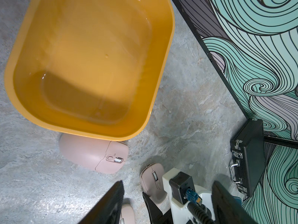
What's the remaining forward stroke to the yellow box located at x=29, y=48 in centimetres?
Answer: About 8.7 centimeters.
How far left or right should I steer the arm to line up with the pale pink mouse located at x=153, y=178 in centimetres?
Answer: 3.2 centimeters to the left.
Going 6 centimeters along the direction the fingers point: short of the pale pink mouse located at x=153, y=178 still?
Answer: Yes.
